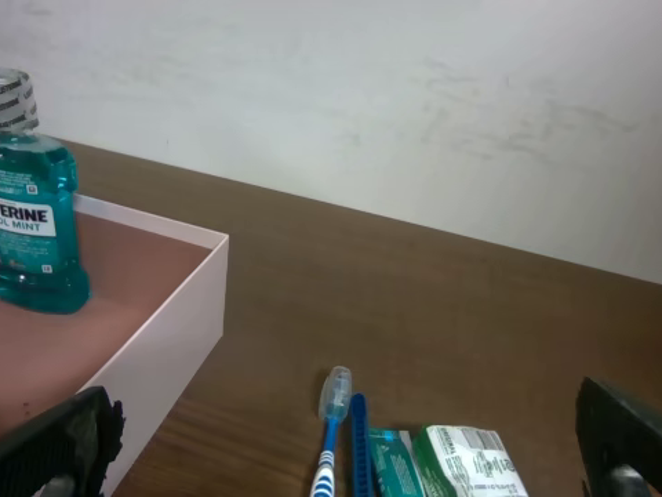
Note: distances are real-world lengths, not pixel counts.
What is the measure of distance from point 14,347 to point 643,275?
70.6 cm

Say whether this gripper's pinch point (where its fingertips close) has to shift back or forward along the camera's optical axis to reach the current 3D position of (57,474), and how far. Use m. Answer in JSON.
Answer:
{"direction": "back", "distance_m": 0.019}

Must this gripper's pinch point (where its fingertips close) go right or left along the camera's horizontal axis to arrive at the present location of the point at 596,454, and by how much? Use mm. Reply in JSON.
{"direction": "right", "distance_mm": 52}

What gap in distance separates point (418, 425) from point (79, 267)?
283 mm

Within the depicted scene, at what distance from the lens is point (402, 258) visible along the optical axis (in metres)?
0.535

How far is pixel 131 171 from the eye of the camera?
61.6 centimetres

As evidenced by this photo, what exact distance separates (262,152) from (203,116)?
3.75 inches

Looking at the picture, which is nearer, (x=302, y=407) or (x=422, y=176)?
(x=302, y=407)

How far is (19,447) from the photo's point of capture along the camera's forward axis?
6.8 centimetres

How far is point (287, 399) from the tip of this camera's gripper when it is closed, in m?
0.239

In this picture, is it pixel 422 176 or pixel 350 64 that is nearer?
pixel 350 64

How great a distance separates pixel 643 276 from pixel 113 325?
0.644 meters

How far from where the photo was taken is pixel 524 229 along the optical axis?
0.604 metres

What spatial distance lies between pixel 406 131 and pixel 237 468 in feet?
1.459

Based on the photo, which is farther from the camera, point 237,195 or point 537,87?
point 237,195

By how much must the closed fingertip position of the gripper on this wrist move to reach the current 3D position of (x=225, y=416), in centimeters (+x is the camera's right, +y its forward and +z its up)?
(-7.0, 20.3, -7.7)

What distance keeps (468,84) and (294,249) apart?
286mm

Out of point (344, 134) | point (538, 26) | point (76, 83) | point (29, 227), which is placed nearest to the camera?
point (29, 227)

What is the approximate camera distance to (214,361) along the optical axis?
0.339 m

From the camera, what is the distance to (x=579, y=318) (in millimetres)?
491

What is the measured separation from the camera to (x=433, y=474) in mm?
260

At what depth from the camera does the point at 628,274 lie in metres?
0.603

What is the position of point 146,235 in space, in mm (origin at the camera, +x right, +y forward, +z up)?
(-135, 327, 10)

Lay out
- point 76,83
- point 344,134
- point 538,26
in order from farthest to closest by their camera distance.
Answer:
point 76,83 → point 344,134 → point 538,26

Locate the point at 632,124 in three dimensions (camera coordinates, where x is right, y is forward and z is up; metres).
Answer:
(0.353, 0.521, 0.145)

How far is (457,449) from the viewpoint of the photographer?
265 mm

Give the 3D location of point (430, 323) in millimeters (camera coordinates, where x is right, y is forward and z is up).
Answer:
(97, 434, -73)
